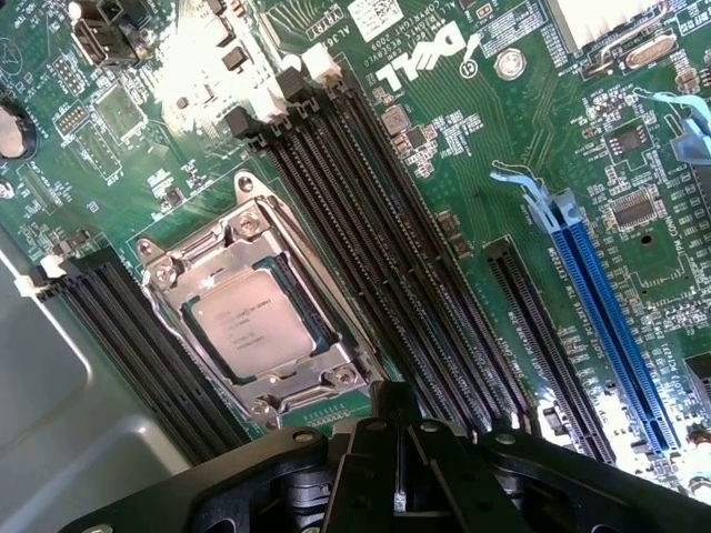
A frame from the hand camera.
Looking at this photo, what's the depth of the green motherboard near (467, 143)? Report lengths in m. Digits only.
0.133
Looking at this photo, what's the depth of the spot at (610, 264)? Report lengths in m. Digits only.
0.136
Looking at this photo, what's the depth of the spot at (614, 334)? Report lengths in m. Digits only.
0.134
Looking at this photo, what's the depth of the spot at (278, 315)? Report lengths in m. Digits only.
0.165
Looking at this photo, what's the depth of the spot at (196, 112)? Report lengths in m. Digits only.
0.151
Looking at this photo, what's the depth of the spot at (477, 204)? Report lengths in m. Digits only.
0.139
Identify the one closer to the camera: the spot at (540, 127) or the spot at (112, 179).
spot at (540, 127)
